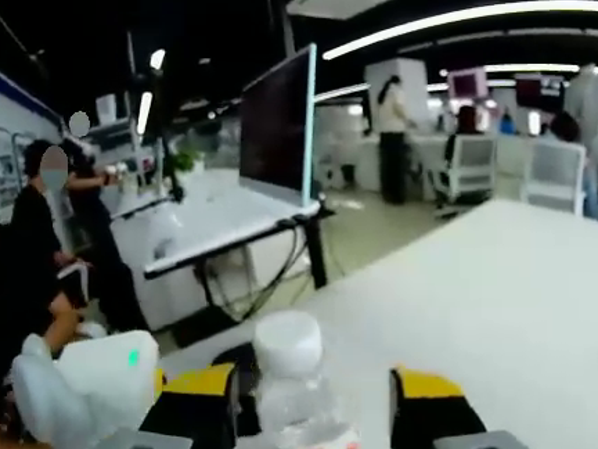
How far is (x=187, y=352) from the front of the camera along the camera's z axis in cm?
36.9

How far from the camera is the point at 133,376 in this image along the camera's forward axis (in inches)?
3.75

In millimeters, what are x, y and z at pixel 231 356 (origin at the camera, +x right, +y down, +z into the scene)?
(-82, 158, 320)

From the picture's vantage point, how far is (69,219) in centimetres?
297.3

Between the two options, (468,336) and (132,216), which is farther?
(132,216)

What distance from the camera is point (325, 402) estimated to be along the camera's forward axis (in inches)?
5.70

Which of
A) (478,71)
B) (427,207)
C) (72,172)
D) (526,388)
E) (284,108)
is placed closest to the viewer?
(526,388)

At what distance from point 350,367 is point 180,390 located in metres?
0.270

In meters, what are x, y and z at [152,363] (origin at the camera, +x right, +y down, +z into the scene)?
(-0.068, 0.063, 0.113)

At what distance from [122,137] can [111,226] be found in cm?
323.0

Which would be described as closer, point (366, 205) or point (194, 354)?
point (194, 354)

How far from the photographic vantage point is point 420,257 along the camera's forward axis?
0.539m

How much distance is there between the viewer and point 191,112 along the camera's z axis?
182.56 inches

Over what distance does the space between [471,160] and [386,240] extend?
1088mm

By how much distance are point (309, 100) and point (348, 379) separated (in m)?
0.360

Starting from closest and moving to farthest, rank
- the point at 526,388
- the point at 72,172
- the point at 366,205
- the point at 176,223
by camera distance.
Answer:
the point at 526,388 < the point at 176,223 < the point at 72,172 < the point at 366,205

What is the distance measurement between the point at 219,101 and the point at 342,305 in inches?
201.85

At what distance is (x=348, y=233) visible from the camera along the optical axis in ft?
9.430

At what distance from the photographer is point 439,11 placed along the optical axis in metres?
2.866

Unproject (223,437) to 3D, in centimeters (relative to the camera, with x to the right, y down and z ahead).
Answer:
(-2.1, 5.6, 6.1)

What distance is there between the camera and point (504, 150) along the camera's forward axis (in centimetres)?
363.4

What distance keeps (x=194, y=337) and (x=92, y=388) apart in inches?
65.31

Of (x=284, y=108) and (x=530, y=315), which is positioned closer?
(x=530, y=315)
